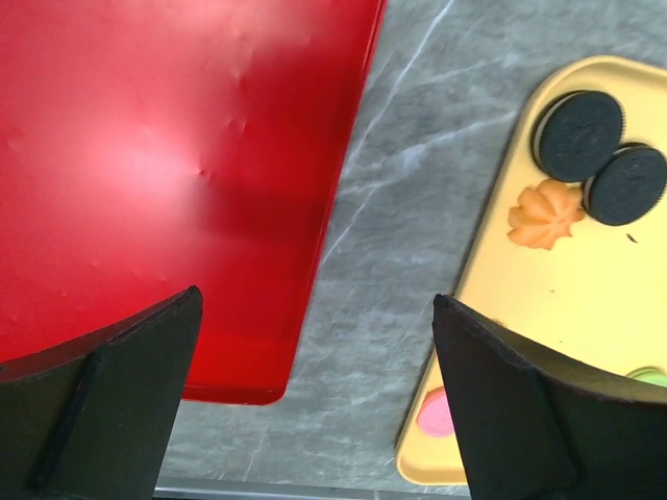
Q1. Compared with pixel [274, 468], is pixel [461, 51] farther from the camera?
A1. no

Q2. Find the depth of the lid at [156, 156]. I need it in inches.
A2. approximately 8 inches

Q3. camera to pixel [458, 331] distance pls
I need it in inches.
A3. approximately 5 inches

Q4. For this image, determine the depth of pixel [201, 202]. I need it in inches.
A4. approximately 8 inches

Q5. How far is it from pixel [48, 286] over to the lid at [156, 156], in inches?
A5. approximately 4 inches

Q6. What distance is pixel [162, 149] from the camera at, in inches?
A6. approximately 8 inches

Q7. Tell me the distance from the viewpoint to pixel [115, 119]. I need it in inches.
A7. approximately 7 inches

